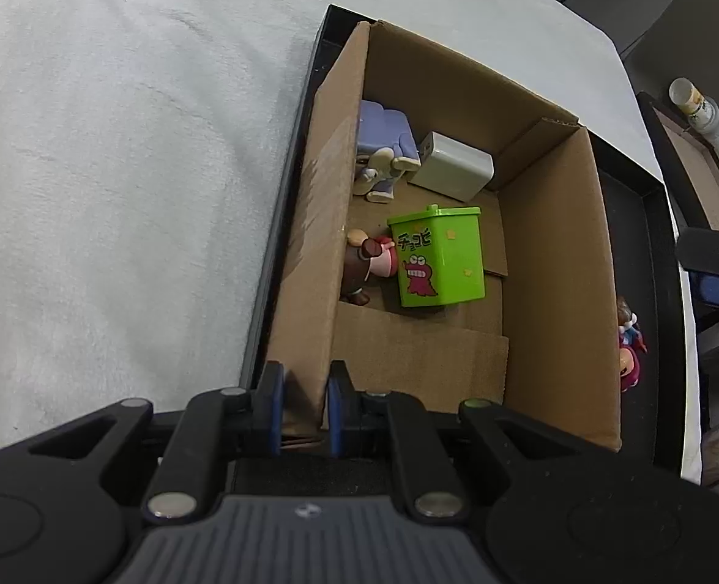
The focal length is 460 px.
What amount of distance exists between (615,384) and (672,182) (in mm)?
544

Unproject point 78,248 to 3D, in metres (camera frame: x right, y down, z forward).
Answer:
(-0.140, -0.020, 0.196)

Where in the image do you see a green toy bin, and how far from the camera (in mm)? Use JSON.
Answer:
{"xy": [440, 256], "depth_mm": 225}

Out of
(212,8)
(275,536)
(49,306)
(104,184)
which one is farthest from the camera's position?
(212,8)

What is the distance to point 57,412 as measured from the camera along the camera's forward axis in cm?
17.4

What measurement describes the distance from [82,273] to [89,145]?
7.7cm

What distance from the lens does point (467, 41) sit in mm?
407

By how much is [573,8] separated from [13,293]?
181.4 cm

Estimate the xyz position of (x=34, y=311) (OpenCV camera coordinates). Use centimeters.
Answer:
(-15.6, 1.2, 18.0)

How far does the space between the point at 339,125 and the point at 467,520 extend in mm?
163

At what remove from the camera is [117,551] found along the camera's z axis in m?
0.046

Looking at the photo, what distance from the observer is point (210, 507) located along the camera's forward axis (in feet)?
0.197

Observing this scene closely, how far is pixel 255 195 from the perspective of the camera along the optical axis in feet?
0.815

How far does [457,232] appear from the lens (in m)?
0.228

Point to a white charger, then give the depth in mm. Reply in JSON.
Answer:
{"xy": [455, 164], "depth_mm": 267}

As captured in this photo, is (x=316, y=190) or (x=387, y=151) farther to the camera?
(x=387, y=151)

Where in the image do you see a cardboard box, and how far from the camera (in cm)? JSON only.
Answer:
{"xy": [550, 296], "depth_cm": 25.3}

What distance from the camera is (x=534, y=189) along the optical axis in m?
0.281

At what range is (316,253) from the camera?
16.7cm

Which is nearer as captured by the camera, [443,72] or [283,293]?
[283,293]
